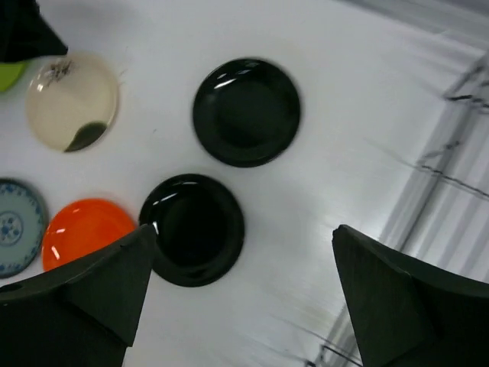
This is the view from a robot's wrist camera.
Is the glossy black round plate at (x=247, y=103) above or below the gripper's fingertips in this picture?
above
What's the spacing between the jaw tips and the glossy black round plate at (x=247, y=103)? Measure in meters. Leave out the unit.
0.288
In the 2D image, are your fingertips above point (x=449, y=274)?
yes
